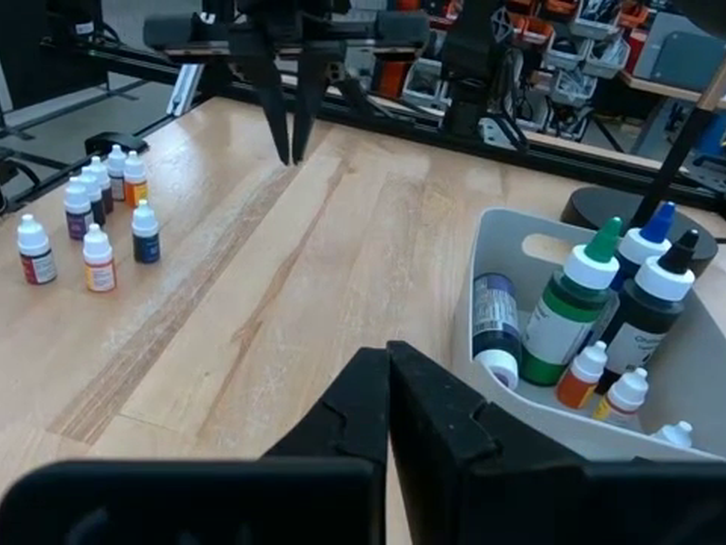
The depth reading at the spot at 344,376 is 9 centimetres.
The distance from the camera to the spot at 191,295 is 34 centimetres.
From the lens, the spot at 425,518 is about 8 centimetres away.
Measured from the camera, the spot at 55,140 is 223 centimetres away.
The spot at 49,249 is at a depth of 32 centimetres.
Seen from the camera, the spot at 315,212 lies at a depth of 47 centimetres.
